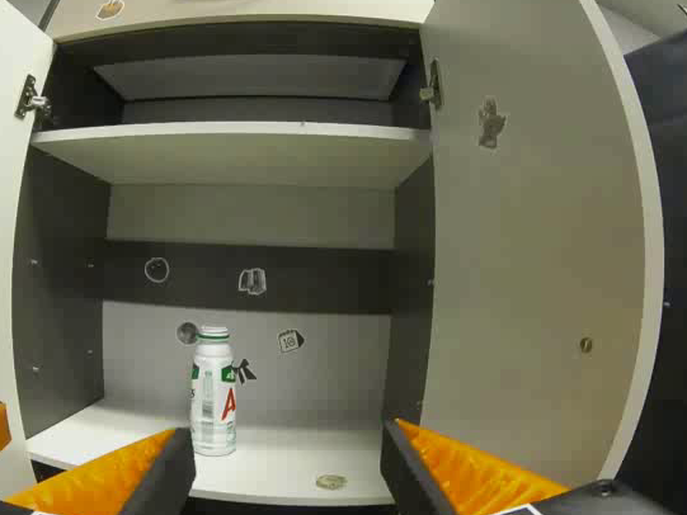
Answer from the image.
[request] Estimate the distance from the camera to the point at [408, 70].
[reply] approximately 49.7 cm
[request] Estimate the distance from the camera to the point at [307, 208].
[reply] approximately 62.7 cm
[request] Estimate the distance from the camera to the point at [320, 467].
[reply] approximately 46.1 cm
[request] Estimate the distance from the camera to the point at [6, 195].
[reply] approximately 31.7 cm
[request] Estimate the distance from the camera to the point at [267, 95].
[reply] approximately 62.8 cm
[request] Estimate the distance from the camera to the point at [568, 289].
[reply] approximately 19.8 cm
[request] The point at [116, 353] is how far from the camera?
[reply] approximately 58.1 cm
